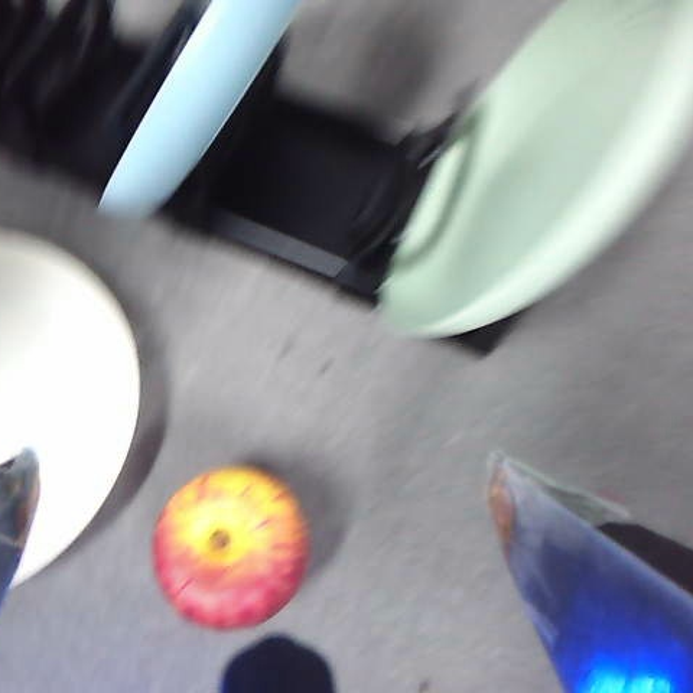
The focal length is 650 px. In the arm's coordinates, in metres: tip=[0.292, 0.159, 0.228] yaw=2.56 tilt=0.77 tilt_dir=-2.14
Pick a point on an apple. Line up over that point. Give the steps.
Apple: pixel (230, 546)
Spot straight below the gripper: (265, 547)
Error right in the picture ≈ -0.014 m
Error up in the picture ≈ 0.000 m
Picture right, in the arm's axes = (cos(yaw), sin(yaw)) = (cos(2.56), sin(2.56)) = (-0.836, 0.549)
Picture up, in the arm's axes = (-sin(yaw), cos(yaw)) = (-0.549, -0.836)
Move = error right × picture right + error up × picture up = -0.014 × (-0.836, 0.549) + 0.000 × (-0.549, -0.836) = (0.012, -0.008) m
Goal = tip + move = (0.292, 0.159) + (0.012, -0.008) = (0.304, 0.151) m
Length of the move = √(0.012² + (-0.008)²) = 0.014 m
Lined up before moving (within 0.02 m)? 0.014 < 0.02, so yes
